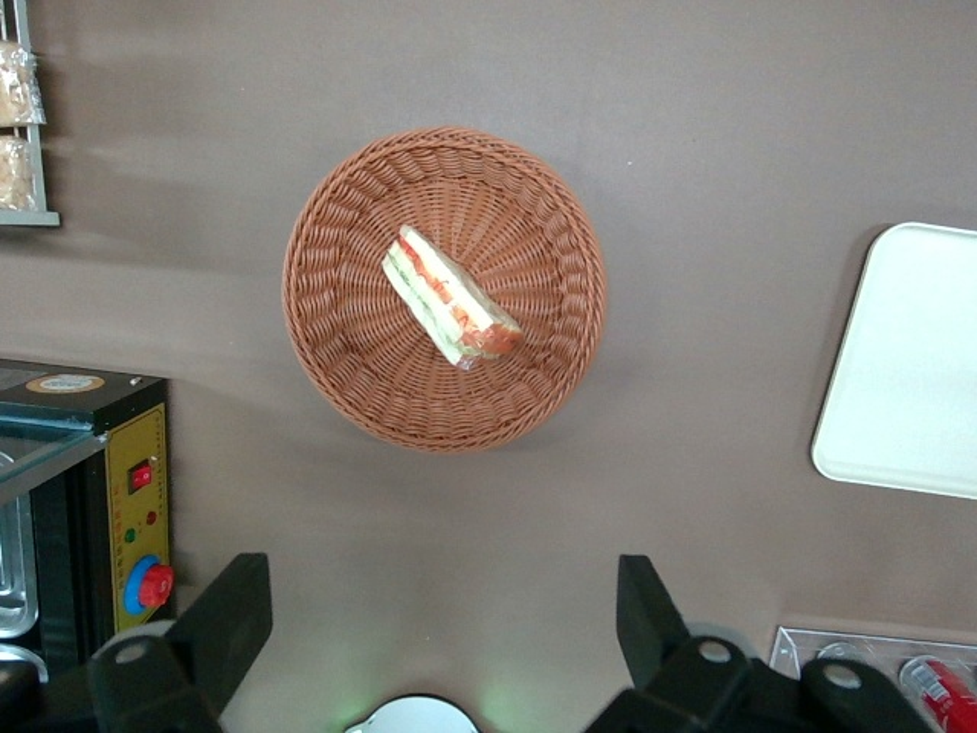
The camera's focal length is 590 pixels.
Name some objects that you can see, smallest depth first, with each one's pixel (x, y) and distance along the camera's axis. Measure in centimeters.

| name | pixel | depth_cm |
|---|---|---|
| plastic-wrapped bread | [466, 326] | 46.9 |
| black and yellow toaster oven | [86, 527] | 50.9 |
| round wicker basket | [487, 202] | 55.2 |
| white tray | [899, 411] | 60.0 |

